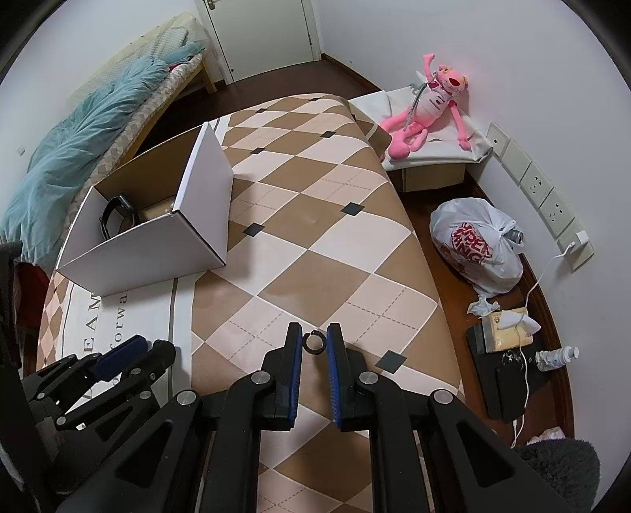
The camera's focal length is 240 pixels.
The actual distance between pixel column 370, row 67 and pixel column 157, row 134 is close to 161 cm.
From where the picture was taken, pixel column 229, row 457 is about 4 cm away.
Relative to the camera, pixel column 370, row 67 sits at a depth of 101 cm.
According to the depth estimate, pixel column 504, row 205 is 53 cm from the camera.
